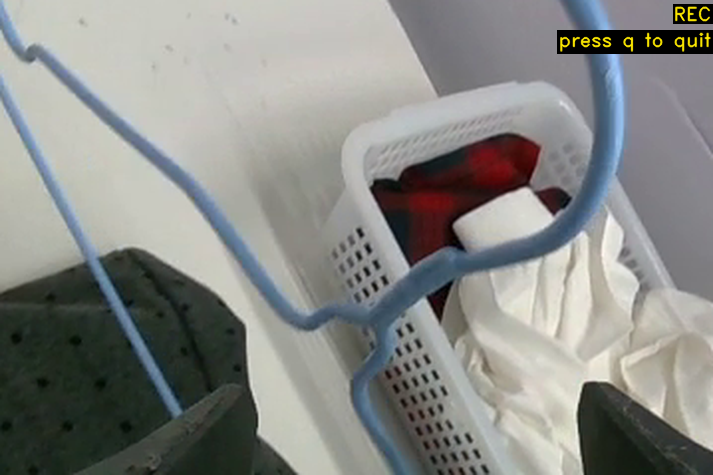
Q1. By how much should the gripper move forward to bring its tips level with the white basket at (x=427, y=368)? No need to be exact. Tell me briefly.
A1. 181 mm.

